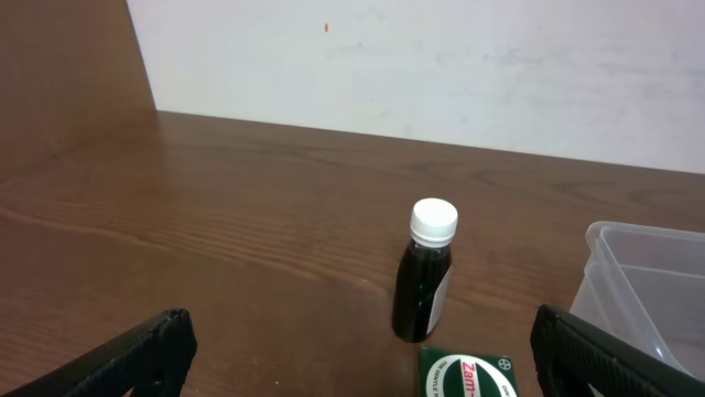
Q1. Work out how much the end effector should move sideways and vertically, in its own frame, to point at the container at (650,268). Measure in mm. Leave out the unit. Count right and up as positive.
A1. (+222, -92)

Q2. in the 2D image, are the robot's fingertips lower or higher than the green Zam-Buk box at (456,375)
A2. higher

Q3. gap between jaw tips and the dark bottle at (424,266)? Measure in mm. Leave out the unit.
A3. 156

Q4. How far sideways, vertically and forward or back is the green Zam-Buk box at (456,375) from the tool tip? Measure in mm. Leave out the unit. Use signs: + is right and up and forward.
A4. (+65, -129, +84)

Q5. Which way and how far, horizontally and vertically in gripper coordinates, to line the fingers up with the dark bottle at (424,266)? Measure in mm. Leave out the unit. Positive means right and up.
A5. (+47, -76)

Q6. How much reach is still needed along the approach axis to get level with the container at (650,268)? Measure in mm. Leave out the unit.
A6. 146

